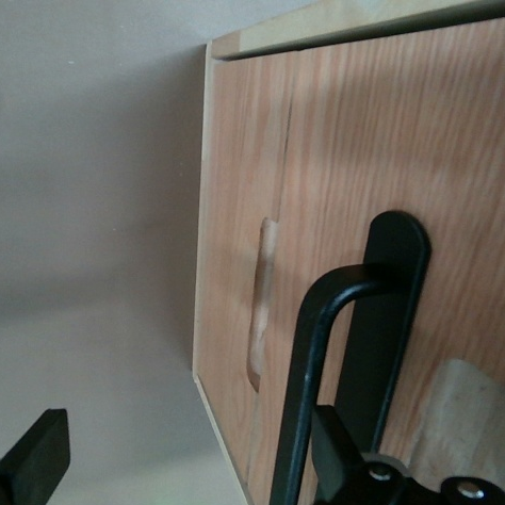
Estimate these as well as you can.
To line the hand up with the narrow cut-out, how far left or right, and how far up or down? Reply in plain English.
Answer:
4.2 centimeters to the right and 1.1 centimeters up to line up with the narrow cut-out.
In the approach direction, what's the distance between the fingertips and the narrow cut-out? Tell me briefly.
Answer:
10.6 centimeters forward.
